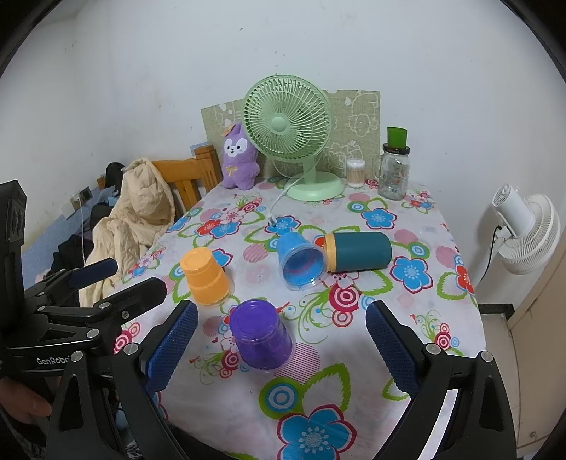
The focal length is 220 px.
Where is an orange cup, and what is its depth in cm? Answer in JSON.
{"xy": [205, 279], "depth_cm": 30.1}
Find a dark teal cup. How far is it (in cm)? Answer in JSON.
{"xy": [359, 252], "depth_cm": 32.0}
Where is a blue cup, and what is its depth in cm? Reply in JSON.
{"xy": [301, 260], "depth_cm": 36.3}
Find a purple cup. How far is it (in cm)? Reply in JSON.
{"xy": [260, 335], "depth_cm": 19.7}
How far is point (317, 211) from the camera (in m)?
0.52
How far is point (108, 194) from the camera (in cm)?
88.7
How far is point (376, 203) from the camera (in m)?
0.51
